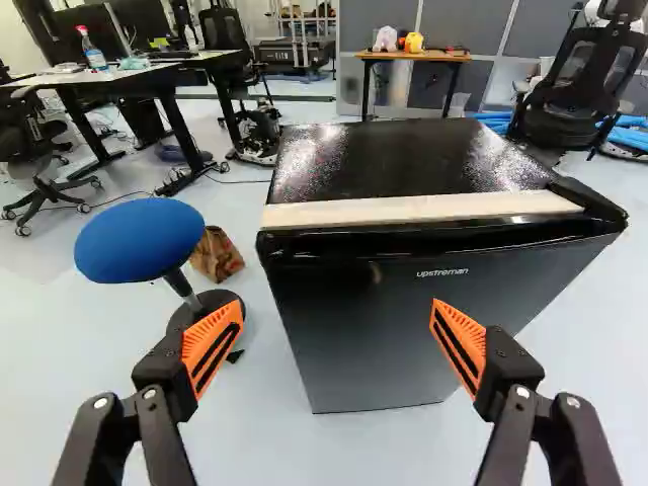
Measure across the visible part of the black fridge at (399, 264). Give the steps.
Actual span: about 44.3 cm
Endpoints: (266, 271), (596, 254)
Span in the image = sqrt((596 - 266)^2 + (271 - 254)^2) = 330 px
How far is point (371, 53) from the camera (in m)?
2.240
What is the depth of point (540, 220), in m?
0.293
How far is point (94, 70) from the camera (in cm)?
131.8
